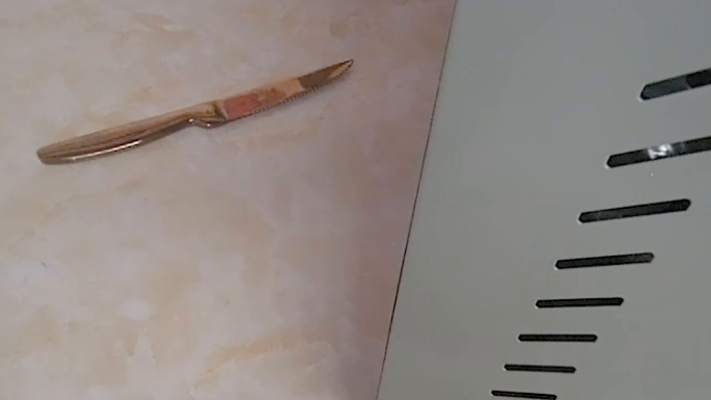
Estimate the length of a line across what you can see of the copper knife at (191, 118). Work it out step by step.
True span ≈ 20.4 cm
Endpoints: (42, 161), (344, 76)
Apparent span = √((344 − 42)² + (161 − 76)²) = 314 px
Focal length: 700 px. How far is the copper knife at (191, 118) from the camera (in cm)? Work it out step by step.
Distance from the camera = focal length × true span ÷ apparent span = 700 × 20.4 ÷ 314 = 45.5 cm
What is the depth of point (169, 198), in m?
0.430
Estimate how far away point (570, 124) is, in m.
0.159
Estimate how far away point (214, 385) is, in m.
0.373
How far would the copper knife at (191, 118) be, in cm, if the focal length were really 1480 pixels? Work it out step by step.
Distance from the camera = focal length × true span ÷ apparent span = 1480 × 20.4 ÷ 314 = 96.2 cm
